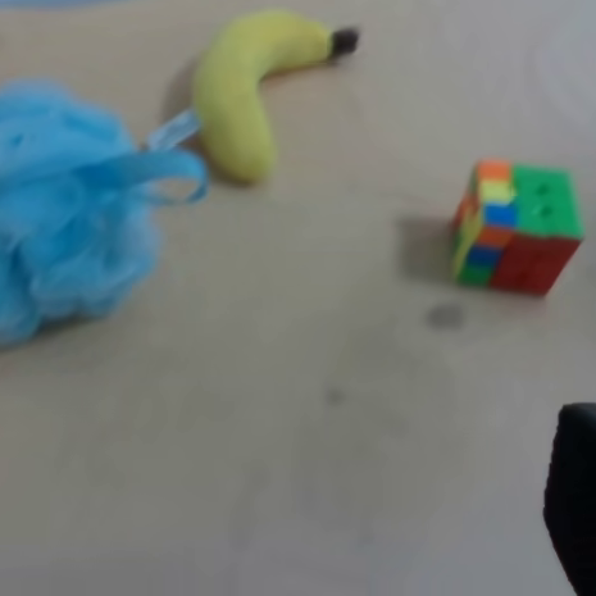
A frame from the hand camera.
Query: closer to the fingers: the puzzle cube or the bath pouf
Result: the bath pouf
